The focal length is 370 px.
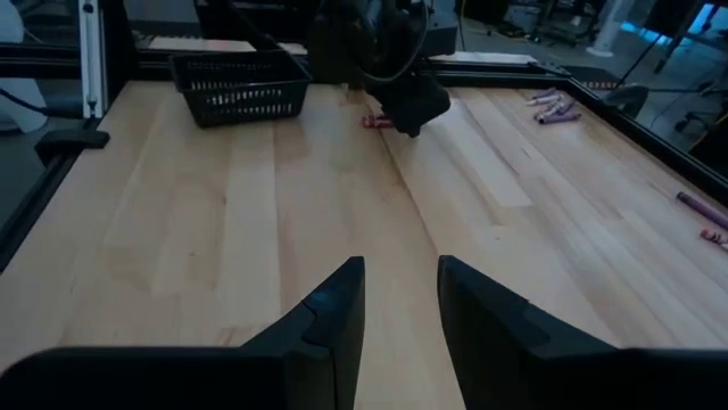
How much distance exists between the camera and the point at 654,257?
1.173 feet

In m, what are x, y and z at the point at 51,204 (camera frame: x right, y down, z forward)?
(-0.275, -0.003, 0.319)

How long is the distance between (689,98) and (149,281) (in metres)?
4.169

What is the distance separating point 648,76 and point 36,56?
4359mm

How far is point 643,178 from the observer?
47.0 centimetres

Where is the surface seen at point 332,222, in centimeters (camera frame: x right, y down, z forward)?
(-3.2, 1.4, 34.2)

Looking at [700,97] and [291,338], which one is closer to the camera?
[291,338]

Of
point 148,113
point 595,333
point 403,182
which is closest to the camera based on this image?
point 595,333

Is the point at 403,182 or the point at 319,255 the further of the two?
the point at 403,182

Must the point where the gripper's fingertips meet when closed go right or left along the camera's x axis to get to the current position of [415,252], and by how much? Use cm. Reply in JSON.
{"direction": "right", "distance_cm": 3.3}

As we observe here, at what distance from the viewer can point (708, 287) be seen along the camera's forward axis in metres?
0.335

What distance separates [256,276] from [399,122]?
8.37 inches

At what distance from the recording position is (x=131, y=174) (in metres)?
0.359

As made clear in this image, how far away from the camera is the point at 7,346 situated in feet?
0.740

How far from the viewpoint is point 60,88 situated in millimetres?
488

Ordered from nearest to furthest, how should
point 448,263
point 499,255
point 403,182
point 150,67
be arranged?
point 448,263, point 499,255, point 403,182, point 150,67

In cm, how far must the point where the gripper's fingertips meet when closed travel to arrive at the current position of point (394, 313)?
17.8

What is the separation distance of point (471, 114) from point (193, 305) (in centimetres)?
45.4

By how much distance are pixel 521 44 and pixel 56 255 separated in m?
4.278

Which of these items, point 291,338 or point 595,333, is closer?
point 291,338

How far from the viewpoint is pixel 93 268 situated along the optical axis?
0.902ft

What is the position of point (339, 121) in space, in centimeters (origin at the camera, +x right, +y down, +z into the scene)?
(-3.6, -11.4, 48.9)

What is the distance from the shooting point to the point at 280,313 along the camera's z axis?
0.265 metres

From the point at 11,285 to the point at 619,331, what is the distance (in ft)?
1.476

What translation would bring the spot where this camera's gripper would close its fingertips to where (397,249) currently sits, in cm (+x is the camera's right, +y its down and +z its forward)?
(1.6, 1.9, 21.6)

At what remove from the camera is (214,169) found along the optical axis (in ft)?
1.254

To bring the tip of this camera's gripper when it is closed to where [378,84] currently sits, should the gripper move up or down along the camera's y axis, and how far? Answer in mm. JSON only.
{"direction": "up", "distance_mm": 141}
